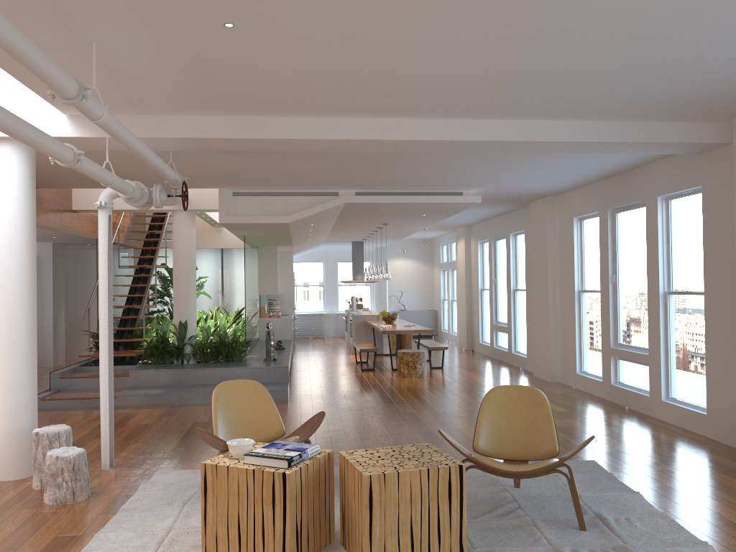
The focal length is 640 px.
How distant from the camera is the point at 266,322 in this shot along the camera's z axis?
1291cm

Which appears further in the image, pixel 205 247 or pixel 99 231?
pixel 205 247

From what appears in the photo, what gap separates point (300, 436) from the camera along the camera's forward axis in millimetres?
4518

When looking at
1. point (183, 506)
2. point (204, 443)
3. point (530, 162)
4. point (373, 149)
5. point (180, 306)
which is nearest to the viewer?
point (183, 506)

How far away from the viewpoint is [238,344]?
934cm

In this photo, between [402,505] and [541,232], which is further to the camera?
[541,232]

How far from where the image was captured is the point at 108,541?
3.66 m

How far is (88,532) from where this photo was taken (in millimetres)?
3805

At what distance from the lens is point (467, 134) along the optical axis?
5.22m

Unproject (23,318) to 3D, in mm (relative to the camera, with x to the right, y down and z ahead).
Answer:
(-2675, 332, 4946)

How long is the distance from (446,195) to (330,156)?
263 centimetres

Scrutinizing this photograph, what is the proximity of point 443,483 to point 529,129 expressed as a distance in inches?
125

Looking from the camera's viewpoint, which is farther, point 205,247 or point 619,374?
point 205,247

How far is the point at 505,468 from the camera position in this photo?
3750mm

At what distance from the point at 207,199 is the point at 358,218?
244cm

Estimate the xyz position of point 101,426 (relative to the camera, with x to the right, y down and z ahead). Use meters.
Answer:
(-2.14, 1.21, 5.13)

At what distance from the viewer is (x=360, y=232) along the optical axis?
12969 millimetres

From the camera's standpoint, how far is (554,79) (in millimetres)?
4220

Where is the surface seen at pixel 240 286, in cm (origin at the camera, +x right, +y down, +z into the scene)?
(-270, 22, 1351)

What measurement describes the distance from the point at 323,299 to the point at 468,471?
44.2 feet

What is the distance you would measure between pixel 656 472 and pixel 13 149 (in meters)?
5.51

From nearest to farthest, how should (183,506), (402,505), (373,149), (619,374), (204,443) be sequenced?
(402,505), (183,506), (373,149), (204,443), (619,374)

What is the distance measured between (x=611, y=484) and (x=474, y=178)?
13.4 ft
